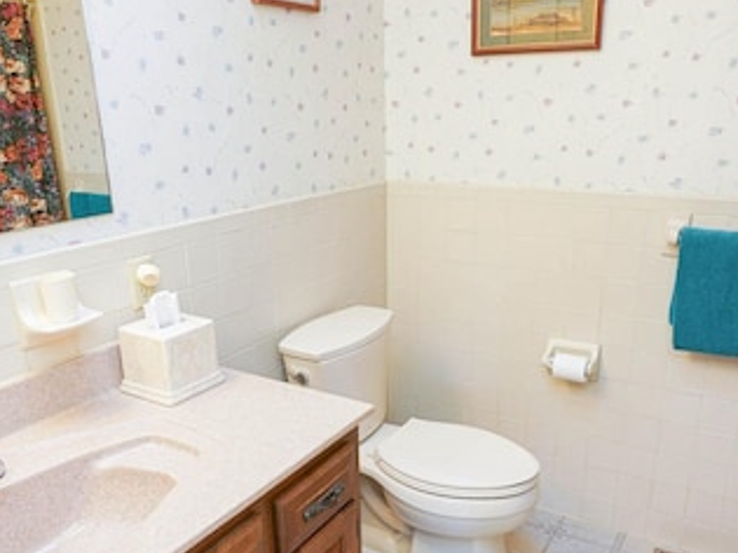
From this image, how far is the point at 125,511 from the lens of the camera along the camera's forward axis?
1.20 meters

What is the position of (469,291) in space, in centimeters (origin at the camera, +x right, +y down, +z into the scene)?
(34, 6, 228)

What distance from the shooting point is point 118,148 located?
4.81 ft

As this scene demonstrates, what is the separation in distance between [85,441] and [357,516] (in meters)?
0.58

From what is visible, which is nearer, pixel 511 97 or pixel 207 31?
pixel 207 31

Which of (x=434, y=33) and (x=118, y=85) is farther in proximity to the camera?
(x=434, y=33)

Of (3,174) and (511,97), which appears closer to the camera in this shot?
(3,174)

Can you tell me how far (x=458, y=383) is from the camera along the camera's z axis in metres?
2.38

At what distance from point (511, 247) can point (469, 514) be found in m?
0.87

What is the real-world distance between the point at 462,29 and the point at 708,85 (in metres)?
0.72

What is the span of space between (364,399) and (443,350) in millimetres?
483

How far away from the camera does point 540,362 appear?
2.20m

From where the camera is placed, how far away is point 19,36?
4.26 feet

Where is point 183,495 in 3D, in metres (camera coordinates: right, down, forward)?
(-0.30, 0.36, 1.08)

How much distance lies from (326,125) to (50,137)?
33.9 inches

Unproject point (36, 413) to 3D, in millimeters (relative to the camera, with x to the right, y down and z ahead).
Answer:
(-649, 272, 1321)

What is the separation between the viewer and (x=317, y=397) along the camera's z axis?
1438mm

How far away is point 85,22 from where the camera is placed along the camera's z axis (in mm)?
1380

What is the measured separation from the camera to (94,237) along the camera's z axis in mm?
1439

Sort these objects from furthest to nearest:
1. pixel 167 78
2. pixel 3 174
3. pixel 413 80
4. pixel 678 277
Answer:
pixel 413 80, pixel 678 277, pixel 167 78, pixel 3 174

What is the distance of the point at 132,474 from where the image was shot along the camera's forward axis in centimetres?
121

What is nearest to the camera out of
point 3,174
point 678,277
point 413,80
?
point 3,174

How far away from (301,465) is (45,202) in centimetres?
71
